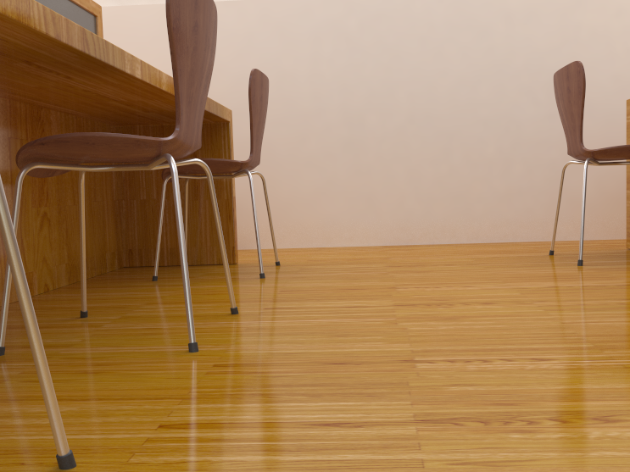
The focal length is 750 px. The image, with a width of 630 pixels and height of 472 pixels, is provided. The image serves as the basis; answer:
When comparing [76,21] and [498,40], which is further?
[498,40]

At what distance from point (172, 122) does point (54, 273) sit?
814mm

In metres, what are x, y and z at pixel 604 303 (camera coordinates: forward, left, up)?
(1.72, -0.67, -0.16)

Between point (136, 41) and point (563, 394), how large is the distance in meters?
3.19

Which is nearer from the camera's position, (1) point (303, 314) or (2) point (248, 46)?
(1) point (303, 314)

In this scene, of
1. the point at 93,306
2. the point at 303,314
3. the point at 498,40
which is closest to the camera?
the point at 303,314

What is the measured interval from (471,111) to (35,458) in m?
3.10

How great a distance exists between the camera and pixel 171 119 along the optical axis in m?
2.79

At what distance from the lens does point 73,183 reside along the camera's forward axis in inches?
99.4

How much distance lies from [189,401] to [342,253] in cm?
230

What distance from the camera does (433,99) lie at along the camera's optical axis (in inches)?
143

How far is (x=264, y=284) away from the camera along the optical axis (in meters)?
2.30

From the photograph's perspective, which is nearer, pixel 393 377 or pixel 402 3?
pixel 393 377

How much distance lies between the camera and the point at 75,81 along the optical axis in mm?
1811

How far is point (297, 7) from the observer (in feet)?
12.0

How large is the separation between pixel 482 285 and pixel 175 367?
111cm

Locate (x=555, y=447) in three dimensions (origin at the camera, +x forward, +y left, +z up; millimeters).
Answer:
(791, -256, -226)

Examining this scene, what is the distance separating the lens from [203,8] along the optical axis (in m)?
1.48

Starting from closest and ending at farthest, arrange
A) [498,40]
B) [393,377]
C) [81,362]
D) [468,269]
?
[393,377] < [81,362] < [468,269] < [498,40]

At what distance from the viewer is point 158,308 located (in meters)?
1.89

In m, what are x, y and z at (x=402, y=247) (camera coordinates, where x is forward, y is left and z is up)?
(3.52, -0.41, -0.06)

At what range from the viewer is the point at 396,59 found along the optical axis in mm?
3624

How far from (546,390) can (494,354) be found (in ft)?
0.74
